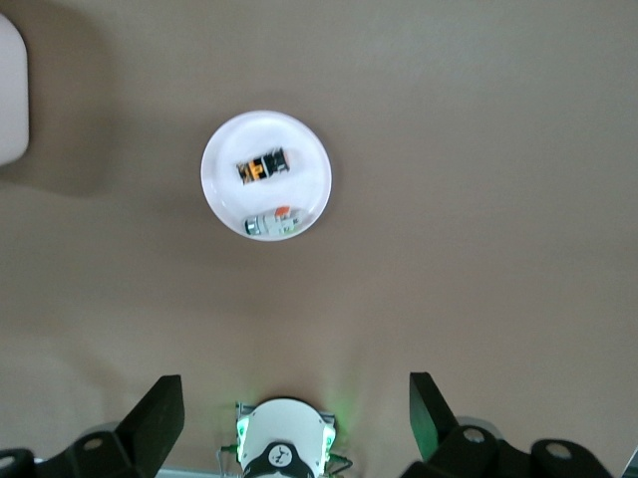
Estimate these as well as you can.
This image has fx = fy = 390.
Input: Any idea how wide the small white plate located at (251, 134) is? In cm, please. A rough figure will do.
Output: About 18 cm
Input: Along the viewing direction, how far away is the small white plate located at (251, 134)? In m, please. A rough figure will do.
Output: About 0.53 m
